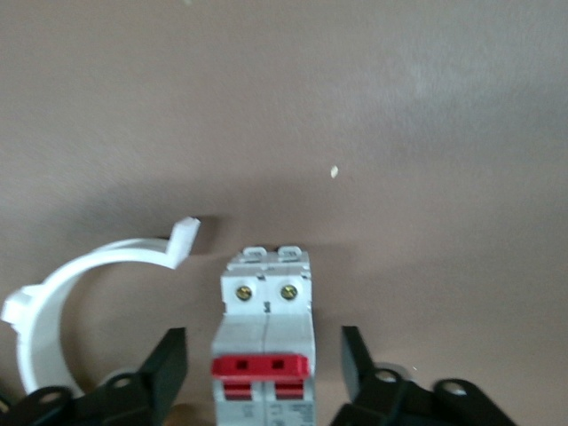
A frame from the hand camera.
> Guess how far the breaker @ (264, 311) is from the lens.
13.6 cm.
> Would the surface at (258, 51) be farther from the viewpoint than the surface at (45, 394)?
Yes.
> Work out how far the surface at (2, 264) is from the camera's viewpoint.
18.2 cm.
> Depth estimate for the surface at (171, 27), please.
16.0 cm.
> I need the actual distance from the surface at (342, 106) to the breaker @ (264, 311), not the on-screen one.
10.0 cm.
